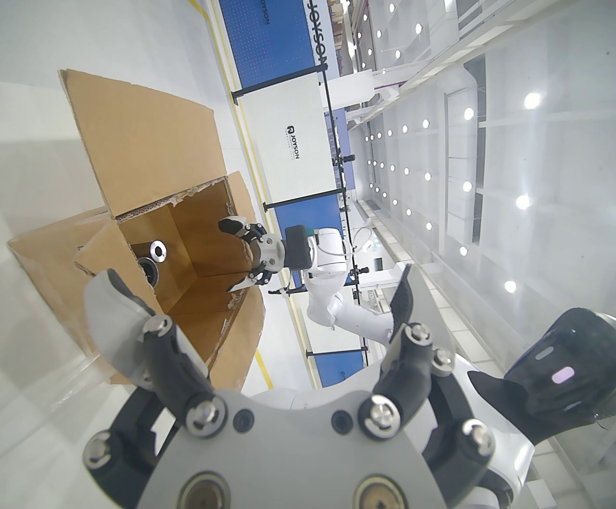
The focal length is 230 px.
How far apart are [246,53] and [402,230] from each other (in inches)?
267.07

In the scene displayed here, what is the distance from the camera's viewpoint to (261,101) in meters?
2.730

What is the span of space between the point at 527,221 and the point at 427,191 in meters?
2.787

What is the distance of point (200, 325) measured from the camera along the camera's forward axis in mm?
409

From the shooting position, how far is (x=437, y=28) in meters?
4.208

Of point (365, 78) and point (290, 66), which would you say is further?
point (365, 78)

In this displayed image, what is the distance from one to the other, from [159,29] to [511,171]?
227.29 inches

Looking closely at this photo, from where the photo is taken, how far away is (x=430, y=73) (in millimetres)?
4892

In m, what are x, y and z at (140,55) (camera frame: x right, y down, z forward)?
(-0.934, -1.228, 1.290)

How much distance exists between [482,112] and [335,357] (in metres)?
5.726

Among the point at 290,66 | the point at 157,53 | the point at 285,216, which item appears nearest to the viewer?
the point at 157,53

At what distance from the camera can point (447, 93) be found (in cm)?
517.5

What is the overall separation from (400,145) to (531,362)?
27.323ft

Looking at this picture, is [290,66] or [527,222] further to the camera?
[527,222]

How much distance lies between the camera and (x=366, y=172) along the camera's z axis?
7949mm

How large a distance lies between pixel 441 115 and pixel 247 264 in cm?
714.1

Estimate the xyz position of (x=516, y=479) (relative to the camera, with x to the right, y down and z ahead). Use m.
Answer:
(0.358, 0.355, 0.317)

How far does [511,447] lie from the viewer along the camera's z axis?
348 mm

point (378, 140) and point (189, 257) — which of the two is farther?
point (378, 140)

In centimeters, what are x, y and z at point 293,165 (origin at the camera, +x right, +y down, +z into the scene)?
(-1.5, -120.8, 298.4)

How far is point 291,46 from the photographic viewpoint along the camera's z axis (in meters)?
2.439

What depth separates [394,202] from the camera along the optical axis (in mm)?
8000

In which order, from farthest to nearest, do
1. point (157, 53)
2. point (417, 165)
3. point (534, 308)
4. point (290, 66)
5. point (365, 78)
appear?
point (417, 165) → point (365, 78) → point (534, 308) → point (290, 66) → point (157, 53)
